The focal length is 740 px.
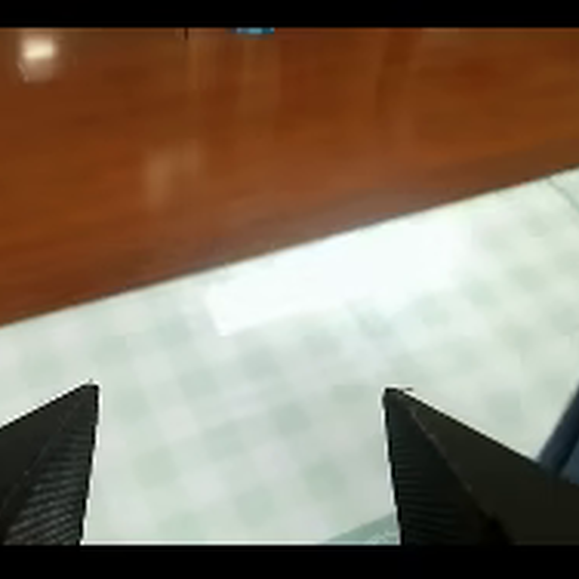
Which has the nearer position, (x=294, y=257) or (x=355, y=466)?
(x=355, y=466)

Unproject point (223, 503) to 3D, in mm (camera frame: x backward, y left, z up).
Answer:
(-734, 66, -214)

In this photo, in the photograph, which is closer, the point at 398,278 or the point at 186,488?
the point at 186,488

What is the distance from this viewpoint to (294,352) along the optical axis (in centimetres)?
86.7

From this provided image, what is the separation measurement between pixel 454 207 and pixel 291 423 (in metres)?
0.44

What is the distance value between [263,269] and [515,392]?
338mm

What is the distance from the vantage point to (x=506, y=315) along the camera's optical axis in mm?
943

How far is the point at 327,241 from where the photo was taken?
3.276 feet

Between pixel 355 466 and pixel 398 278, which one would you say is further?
pixel 398 278

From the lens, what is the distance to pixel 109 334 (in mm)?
853

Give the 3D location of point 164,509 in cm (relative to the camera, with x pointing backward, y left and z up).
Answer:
(-72.3, 12.3, -21.8)

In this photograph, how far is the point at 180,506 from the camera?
0.73 m

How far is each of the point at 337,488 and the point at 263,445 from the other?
89 millimetres

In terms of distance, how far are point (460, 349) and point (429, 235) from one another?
7.69 inches

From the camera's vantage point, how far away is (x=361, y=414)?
82.1 centimetres

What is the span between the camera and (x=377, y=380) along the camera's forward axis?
854 mm

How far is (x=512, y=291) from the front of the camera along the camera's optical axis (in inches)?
38.31

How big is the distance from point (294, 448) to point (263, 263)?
26.9 cm

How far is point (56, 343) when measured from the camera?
836mm

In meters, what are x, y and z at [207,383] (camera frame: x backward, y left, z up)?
(-0.824, 0.091, -0.105)

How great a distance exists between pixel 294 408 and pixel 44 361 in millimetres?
284
